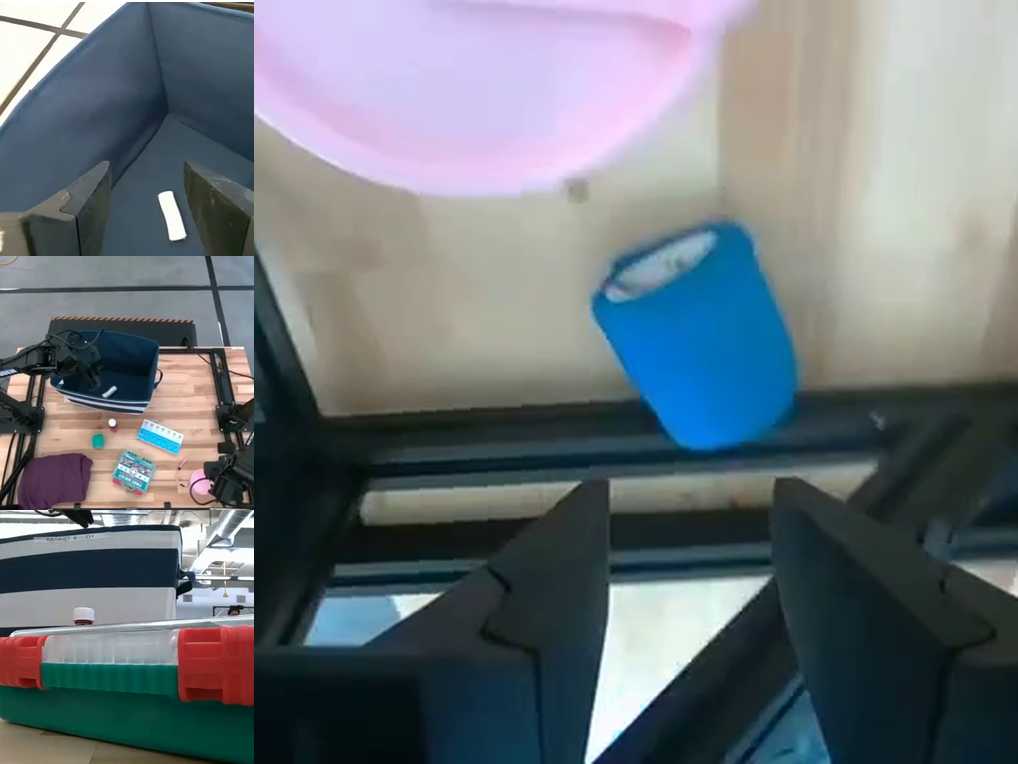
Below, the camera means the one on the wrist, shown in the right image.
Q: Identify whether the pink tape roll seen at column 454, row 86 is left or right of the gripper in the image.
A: Left
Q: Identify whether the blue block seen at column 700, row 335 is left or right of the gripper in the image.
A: Right
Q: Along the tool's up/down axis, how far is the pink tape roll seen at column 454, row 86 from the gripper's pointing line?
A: Up by 6.2 cm
